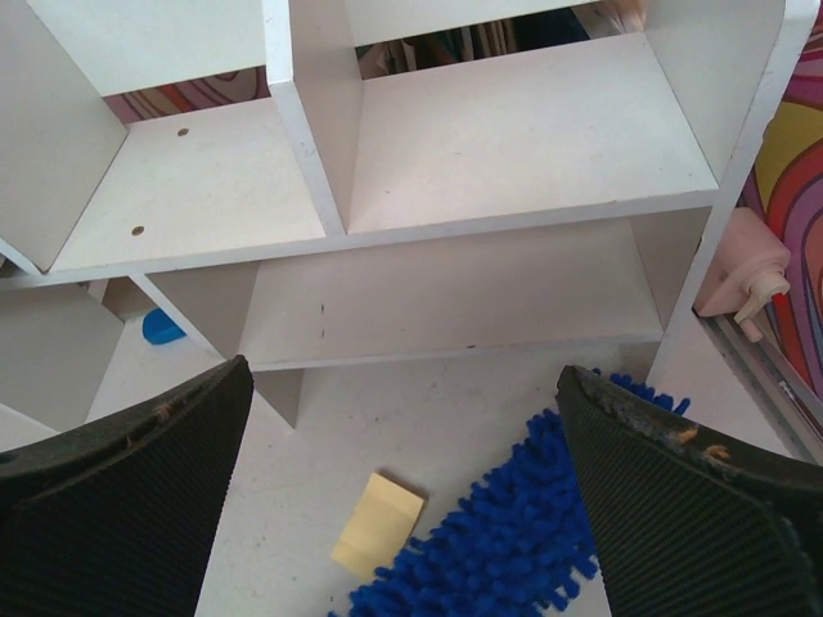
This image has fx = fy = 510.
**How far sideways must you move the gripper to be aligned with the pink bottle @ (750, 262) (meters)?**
right by 0.282 m

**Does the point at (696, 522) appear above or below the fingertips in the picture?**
below

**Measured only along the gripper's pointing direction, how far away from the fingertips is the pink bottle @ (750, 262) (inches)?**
8.7 in

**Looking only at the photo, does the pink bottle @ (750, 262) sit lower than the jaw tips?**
no

